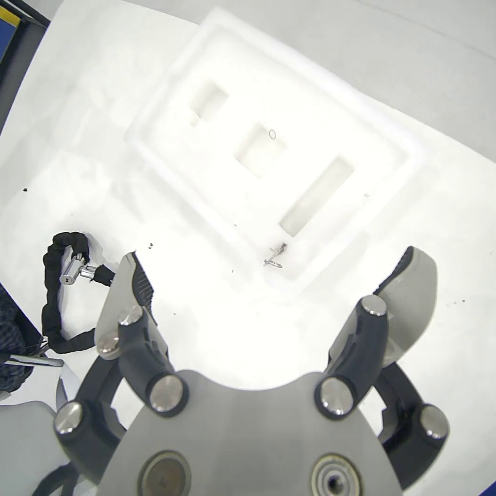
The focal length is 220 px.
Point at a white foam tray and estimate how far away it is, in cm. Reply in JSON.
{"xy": [272, 147], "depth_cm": 24.9}
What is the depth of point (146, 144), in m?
0.281
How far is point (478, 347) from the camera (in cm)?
22.2
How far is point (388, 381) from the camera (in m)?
0.077
